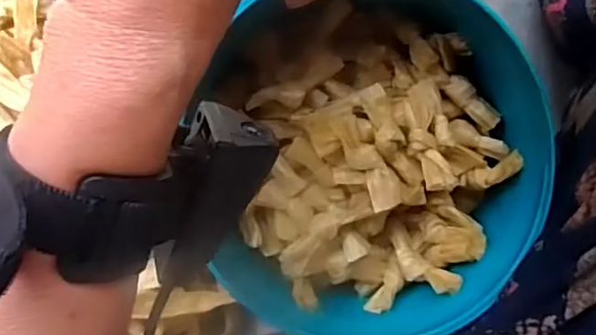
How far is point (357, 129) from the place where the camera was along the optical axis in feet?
1.54

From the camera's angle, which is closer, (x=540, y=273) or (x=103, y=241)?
(x=103, y=241)

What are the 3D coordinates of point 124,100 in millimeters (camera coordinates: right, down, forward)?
(-49, -19, 176)

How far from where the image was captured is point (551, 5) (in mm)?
539

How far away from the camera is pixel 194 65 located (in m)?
0.18

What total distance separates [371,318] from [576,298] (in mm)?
171

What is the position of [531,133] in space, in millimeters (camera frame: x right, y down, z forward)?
(170, -24, 450)

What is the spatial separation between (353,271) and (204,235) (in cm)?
27.0

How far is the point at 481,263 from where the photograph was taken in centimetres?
47.7

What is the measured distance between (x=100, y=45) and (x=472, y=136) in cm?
36.8

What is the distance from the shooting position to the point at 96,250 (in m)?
0.19

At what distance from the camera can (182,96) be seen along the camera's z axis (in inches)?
7.46

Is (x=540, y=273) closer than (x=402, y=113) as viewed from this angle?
Yes

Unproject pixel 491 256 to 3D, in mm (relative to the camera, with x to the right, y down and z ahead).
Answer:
(146, 67, 474)

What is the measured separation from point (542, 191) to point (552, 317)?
11.3 cm

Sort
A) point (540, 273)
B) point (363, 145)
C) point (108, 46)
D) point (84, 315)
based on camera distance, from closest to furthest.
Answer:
point (108, 46), point (84, 315), point (540, 273), point (363, 145)

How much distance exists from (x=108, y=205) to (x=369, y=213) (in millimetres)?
307

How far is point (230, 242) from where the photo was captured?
488 millimetres

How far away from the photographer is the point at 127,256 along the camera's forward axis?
20.4 centimetres

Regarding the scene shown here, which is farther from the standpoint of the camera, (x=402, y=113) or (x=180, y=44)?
(x=402, y=113)

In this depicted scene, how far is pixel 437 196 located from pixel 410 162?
1.94 inches

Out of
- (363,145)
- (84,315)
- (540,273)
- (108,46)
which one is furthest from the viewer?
(363,145)

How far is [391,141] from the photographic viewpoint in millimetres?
470
